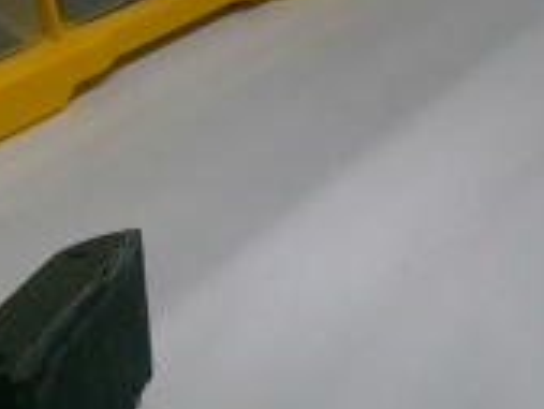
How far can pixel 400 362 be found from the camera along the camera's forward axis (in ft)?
0.717

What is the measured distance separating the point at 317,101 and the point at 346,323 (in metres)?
0.124

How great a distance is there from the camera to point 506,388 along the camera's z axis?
211 mm

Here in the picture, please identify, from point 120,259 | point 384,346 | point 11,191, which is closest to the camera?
point 120,259

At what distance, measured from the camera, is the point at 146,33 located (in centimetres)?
33.1

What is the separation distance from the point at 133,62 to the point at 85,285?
0.270m

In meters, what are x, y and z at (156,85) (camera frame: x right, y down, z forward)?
(-0.052, -0.054, 0.325)

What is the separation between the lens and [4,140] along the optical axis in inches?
11.68

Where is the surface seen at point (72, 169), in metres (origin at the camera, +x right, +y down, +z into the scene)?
(-0.078, -0.014, 0.284)

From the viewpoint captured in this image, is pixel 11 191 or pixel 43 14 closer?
pixel 11 191

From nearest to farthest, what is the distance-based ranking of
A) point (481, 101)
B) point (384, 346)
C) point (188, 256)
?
point (384, 346) < point (188, 256) < point (481, 101)

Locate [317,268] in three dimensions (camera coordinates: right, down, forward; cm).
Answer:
(1.6, 2.3, 24.7)

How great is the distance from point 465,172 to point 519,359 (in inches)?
3.59

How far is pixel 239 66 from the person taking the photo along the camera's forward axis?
338 mm

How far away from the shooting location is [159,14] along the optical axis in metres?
0.332

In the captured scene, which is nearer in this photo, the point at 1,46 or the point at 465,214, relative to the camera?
the point at 465,214

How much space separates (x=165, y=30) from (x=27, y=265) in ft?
0.465

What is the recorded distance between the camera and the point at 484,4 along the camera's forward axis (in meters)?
0.385

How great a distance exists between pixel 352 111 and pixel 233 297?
117mm

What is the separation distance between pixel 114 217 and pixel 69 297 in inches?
7.39

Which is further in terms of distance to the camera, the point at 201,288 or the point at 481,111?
the point at 481,111

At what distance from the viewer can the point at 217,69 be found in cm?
33.6

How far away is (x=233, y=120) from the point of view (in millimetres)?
308
